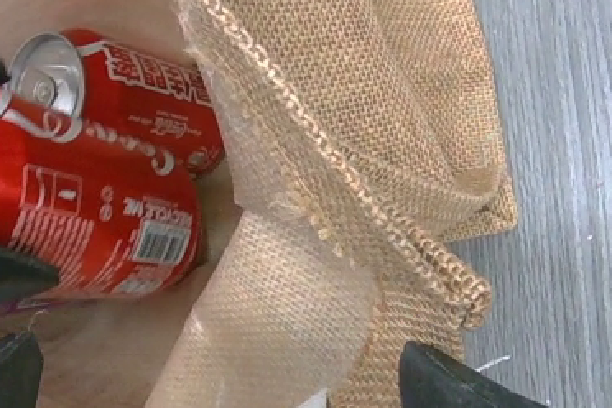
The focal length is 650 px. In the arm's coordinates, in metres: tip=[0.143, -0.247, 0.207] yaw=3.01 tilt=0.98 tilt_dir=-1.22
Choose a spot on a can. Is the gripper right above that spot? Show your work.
Can: at (76, 73)
Where the gripper would land: (300, 332)
Offset right in the image ≈ -0.131 m
Offset up in the image ≈ 0.098 m
Image right, in the arm's axes = (cos(yaw), sin(yaw)) = (cos(3.01), sin(3.01)) = (-0.991, 0.131)
Image up, in the arm's axes = (-sin(yaw), cos(yaw)) = (-0.131, -0.991)
Move = offset right × image right + offset up × image up = -0.131 × (-0.991, 0.131) + 0.098 × (-0.131, -0.991) = (0.117, -0.114) m
New position = tip + move = (0.143, -0.247) + (0.117, -0.114) = (0.260, -0.361) m
Distance to move = √(0.117² + (-0.114)²) = 0.163 m
Lined up (within 0.02 m)? 0.163 ≥ 0.02, so no
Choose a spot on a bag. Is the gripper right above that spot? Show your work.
Bag: at (369, 204)
Where the gripper would land: (300, 332)
Offset right in the image ≈ 0.031 m
Offset up in the image ≈ 0.033 m
Image right, in the arm's axes = (cos(yaw), sin(yaw)) = (cos(3.01), sin(3.01)) = (-0.991, 0.131)
Image up, in the arm's axes = (-sin(yaw), cos(yaw)) = (-0.131, -0.991)
Move = offset right × image right + offset up × image up = 0.031 × (-0.991, 0.131) + 0.033 × (-0.131, -0.991) = (-0.035, -0.029) m
New position = tip + move = (0.143, -0.247) + (-0.035, -0.029) = (0.108, -0.276) m
Distance to move = √((-0.035)² + (-0.029)²) = 0.045 m
Lined up (within 0.02 m)? 0.045 ≥ 0.02, so no
